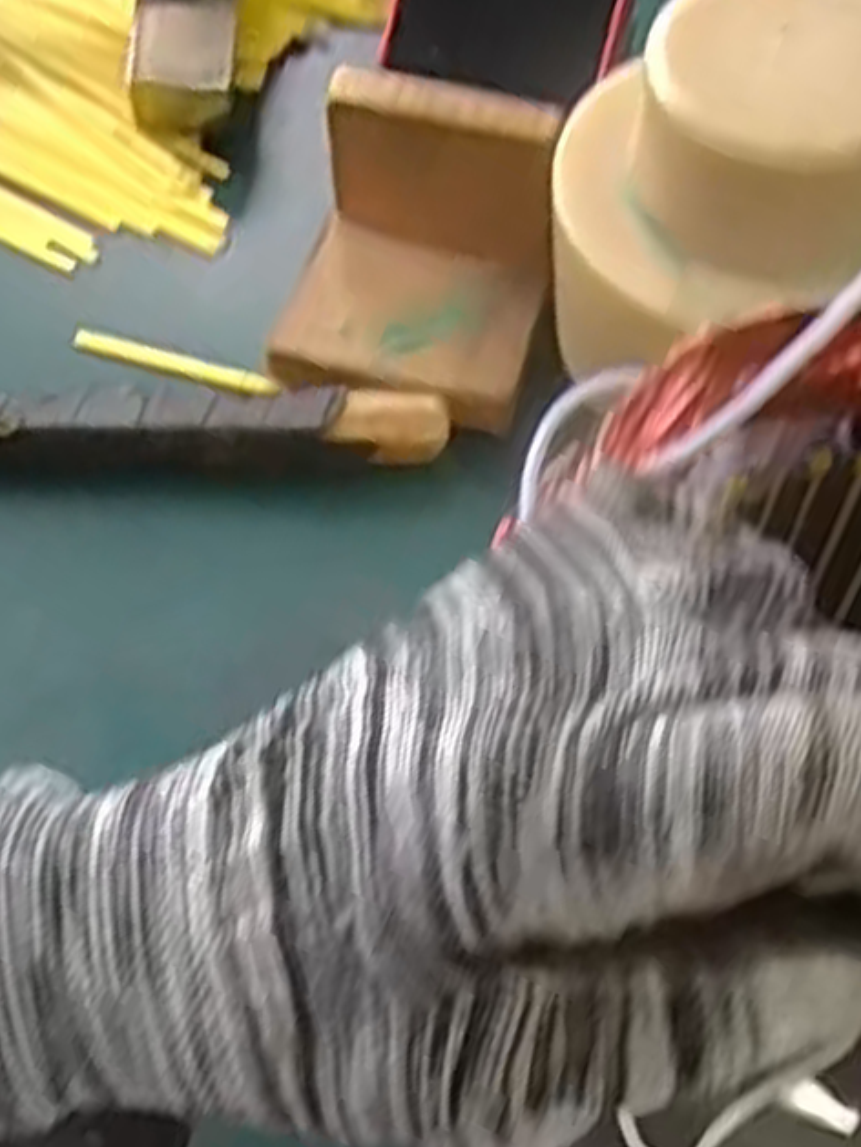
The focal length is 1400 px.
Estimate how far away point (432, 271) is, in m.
0.420
